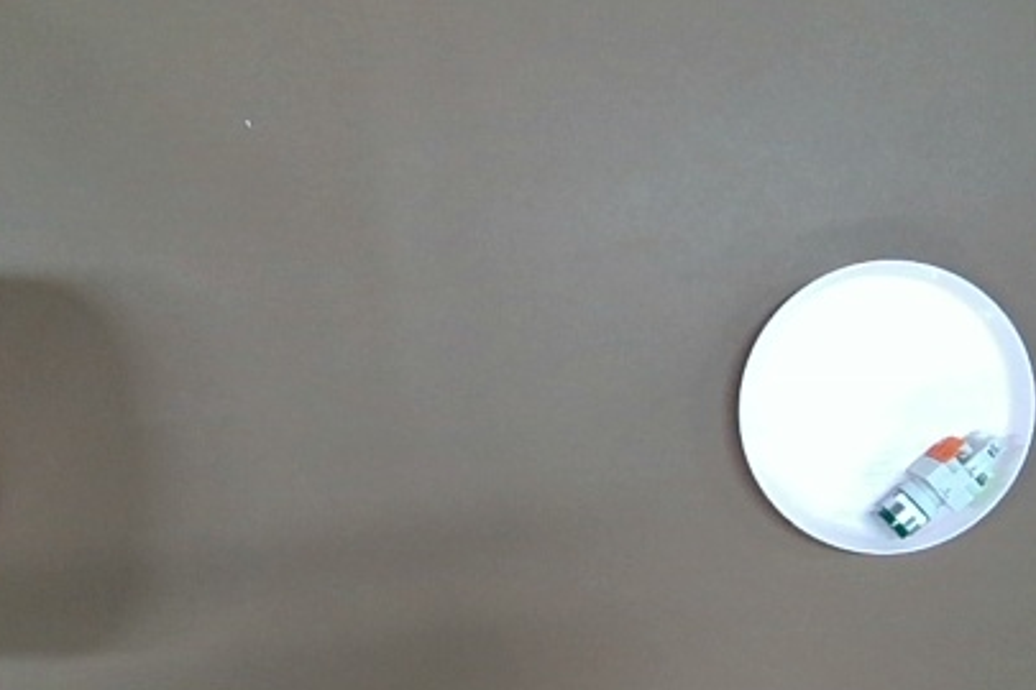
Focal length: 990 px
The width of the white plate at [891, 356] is 18.5 centimeters.
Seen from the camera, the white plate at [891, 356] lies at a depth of 62.8 centimeters.
